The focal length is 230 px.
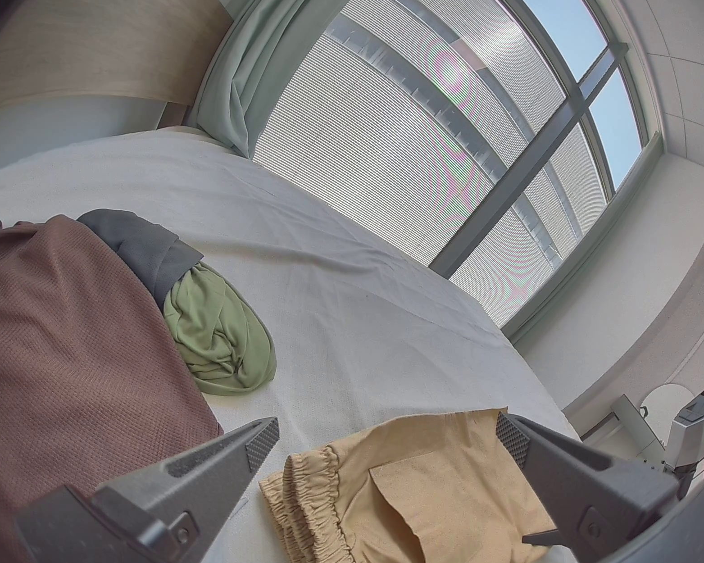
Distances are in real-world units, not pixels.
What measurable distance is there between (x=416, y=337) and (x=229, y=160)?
32.61 inches

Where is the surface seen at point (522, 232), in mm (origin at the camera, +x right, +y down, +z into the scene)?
(1162, -366, 1349)

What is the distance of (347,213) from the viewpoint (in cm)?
123.4

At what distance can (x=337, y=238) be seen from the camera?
723mm

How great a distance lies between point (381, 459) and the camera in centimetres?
17.1

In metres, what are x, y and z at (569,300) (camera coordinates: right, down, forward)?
(1.833, 0.121, 1.468)

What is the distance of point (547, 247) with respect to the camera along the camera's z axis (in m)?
1.438

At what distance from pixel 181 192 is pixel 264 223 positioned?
180mm

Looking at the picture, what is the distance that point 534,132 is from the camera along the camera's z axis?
1.090 metres

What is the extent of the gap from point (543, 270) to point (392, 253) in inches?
58.14

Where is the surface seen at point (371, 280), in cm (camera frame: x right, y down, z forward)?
(4.9, -0.2, 59.5)

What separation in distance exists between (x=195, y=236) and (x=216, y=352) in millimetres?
211

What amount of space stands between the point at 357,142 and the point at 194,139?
0.691 meters

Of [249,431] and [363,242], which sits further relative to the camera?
[363,242]

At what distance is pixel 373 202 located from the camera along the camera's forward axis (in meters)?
1.222

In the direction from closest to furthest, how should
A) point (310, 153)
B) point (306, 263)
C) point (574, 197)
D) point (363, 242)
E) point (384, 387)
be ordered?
point (384, 387) < point (306, 263) < point (363, 242) < point (310, 153) < point (574, 197)

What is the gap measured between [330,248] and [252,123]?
2.312 feet

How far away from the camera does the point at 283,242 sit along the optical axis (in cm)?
47.3

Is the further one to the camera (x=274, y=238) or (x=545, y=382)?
(x=545, y=382)

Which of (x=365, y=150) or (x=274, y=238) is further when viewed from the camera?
(x=365, y=150)

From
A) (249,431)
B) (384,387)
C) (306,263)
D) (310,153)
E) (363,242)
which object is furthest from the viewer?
(310,153)

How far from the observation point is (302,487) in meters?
0.111

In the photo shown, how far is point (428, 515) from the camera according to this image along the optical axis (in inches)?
5.20
